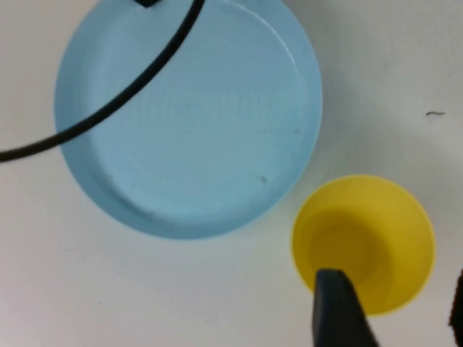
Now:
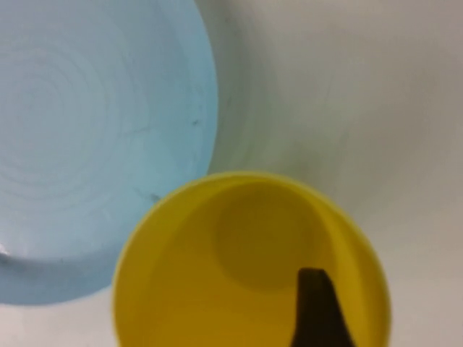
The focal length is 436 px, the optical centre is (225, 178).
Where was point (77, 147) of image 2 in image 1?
[228, 175]
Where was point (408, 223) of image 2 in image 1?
[437, 255]
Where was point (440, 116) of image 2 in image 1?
[459, 193]
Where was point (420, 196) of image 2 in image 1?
[445, 240]
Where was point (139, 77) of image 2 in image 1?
[277, 142]
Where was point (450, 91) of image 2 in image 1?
out of view
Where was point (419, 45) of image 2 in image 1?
[448, 152]
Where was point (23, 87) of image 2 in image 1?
[204, 135]
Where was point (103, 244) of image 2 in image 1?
[232, 239]
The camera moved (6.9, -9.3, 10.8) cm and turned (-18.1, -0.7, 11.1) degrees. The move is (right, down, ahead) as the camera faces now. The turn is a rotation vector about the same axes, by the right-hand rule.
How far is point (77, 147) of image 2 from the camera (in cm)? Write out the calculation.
In image 1: (228, 175)
Lens distortion: small
Corrected for the turn = (228, 175) rotated by (18.1, 0.7, -11.1) degrees = (219, 32)
Disparity in x = 219 - 77 = 142 px
Pixels from centre = 219 - 225 = -6 px
Depth = (focal length × move right - pixels from centre × move ahead) / disparity = (436 × 6.9 - (-6) × 10.8) / 142 = (3008.4 - (-64.8)) / 142 = 3073.2 / 142 = 21.6 cm
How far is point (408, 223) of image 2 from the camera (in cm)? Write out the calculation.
In image 1: (437, 255)
Lens distortion: small
Corrected for the turn = (437, 255) rotated by (18.1, 0.7, -11.1) degrees = (443, 73)
Disparity in y = 73 - 223 = -150 px
Pixels from centre = 73 - 178 = -105 px
Depth = (focal length × move down - pixels from centre × move ahead) / disparity = (436 × (-9.3) - (-105) × 10.8) / (-150) = (-4054.8 - (-1134)) / (-150) = -2920.8 / (-150) = 19.5 cm
